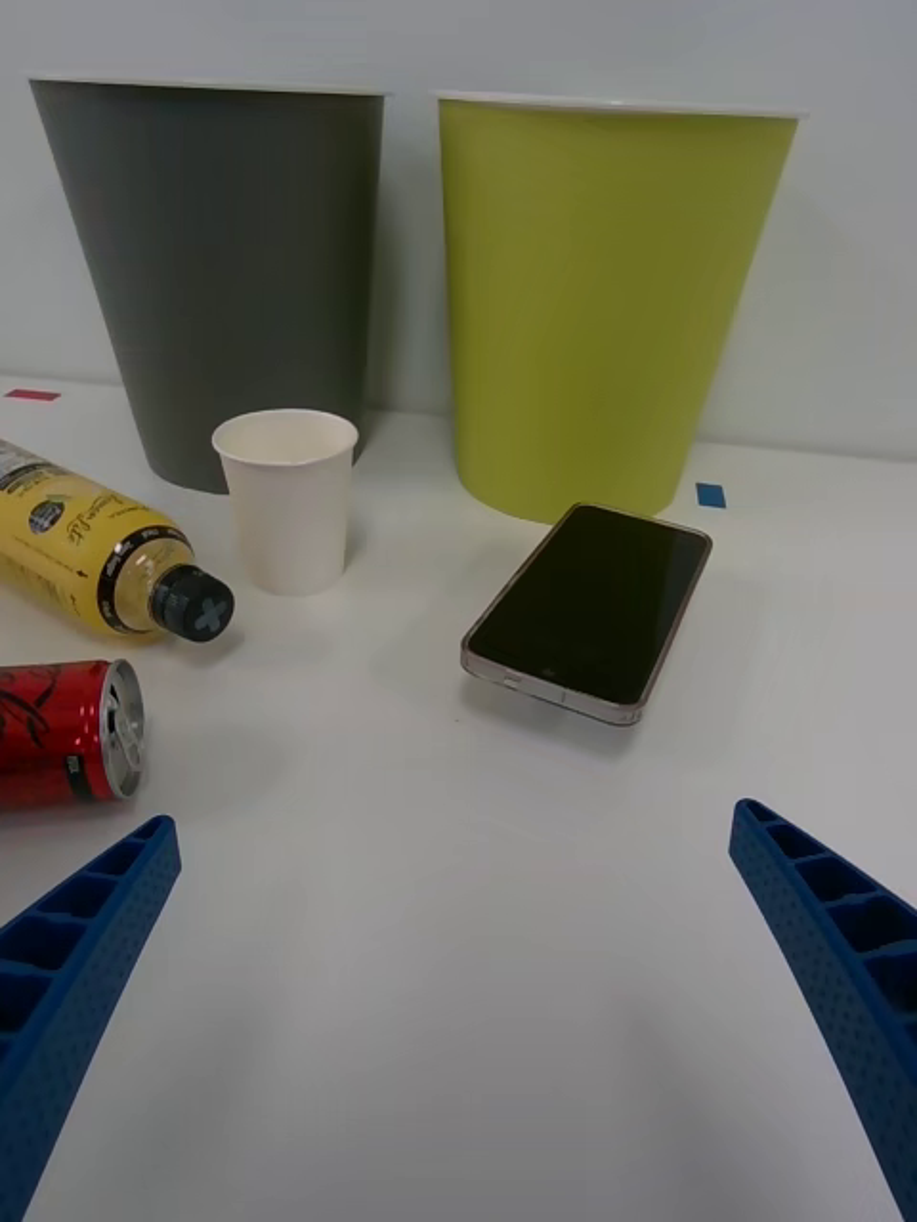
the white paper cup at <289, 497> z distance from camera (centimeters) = 36.3
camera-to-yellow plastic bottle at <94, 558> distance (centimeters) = 33.3
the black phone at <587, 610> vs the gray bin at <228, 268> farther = gray bin
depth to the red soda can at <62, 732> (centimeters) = 25.3
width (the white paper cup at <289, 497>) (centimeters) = 6.1
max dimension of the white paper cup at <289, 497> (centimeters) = 10.0
